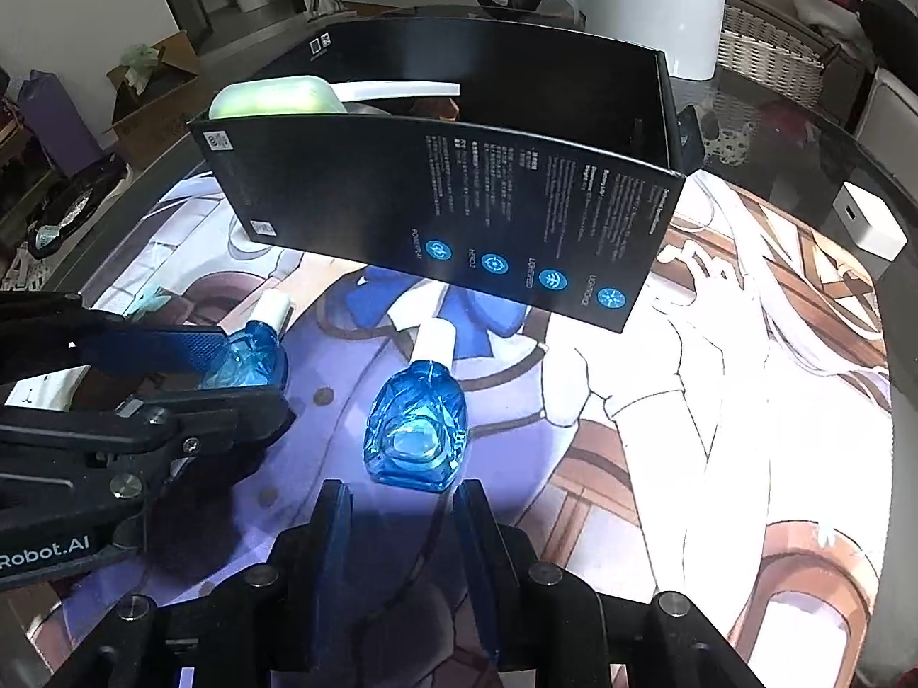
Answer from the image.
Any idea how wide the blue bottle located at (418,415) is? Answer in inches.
1.1 in

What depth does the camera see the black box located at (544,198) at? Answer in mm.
111 mm

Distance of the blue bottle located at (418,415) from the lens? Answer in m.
0.125 m

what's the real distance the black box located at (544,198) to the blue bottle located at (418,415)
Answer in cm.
7.3 cm

